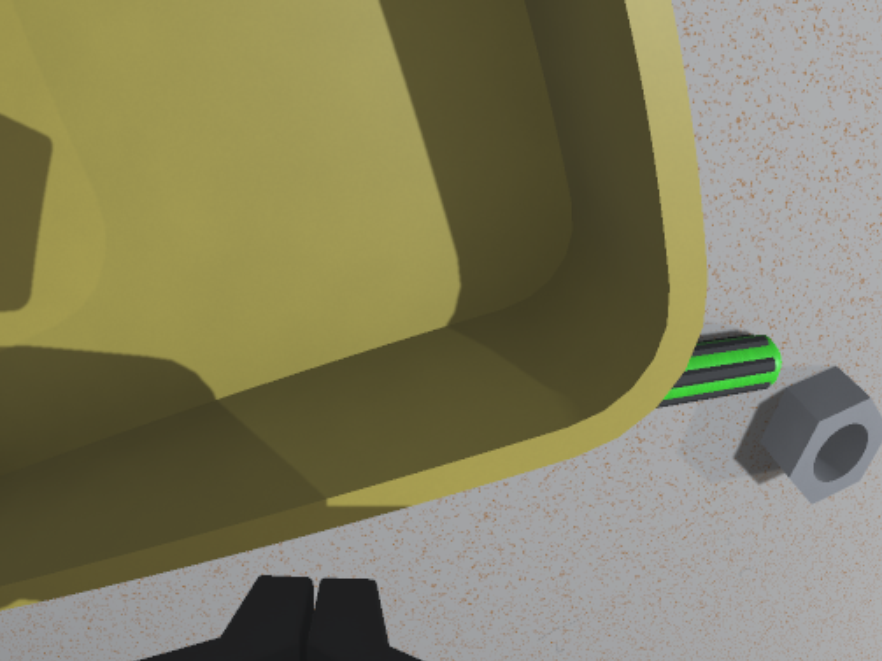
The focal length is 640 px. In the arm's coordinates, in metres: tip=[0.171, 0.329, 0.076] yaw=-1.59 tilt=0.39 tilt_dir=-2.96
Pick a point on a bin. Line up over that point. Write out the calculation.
Bin: at (169, 269)
Where the gripper would land: (317, 508)
Gap right in the picture: about -0.037 m
Gap up in the picture: about 0.029 m
Picture right, in the arm's axes = (cos(yaw), sin(yaw)) = (cos(-1.59), sin(-1.59)) = (-0.019, -1.000)
Picture up, in the arm's axes = (-sin(yaw), cos(yaw)) = (1.000, -0.019)
Move = gap right * picture right + gap up * picture up = -0.037 * (-0.019, -1.000) + 0.029 * (1.000, -0.019) = (0.030, 0.036) m
New position = tip + move = (0.171, 0.329) + (0.030, 0.036) = (0.201, 0.365) m
Distance to move = sqrt(0.030^2 + 0.036^2) = 0.047 m
Lined up to begin with (within 0.02 m)? 0.047 >= 0.02, so no
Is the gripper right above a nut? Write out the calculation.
Nut: at (814, 423)
Where the gripper would land: (317, 508)
Gap right in the picture: about 0.149 m
Gap up in the picture: about -0.011 m (measured in the arm's xy plane; from this camera angle, the point appears above the landing spot)
Picture right, in the arm's axes = (cos(yaw), sin(yaw)) = (cos(-1.59), sin(-1.59)) = (-0.019, -1.000)
Picture up, in the arm's axes = (-sin(yaw), cos(yaw)) = (1.000, -0.019)
Move = gap right * picture right + gap up * picture up = 0.149 * (-0.019, -1.000) + (-0.011) * (1.000, -0.019) = (-0.014, -0.149) m
New position = tip + move = (0.171, 0.329) + (-0.014, -0.149) = (0.157, 0.180) m
Distance to move = sqrt((-0.014)^2 + (-0.149)^2) = 0.150 m
Lined up (within 0.02 m)? 0.150 >= 0.02, so no
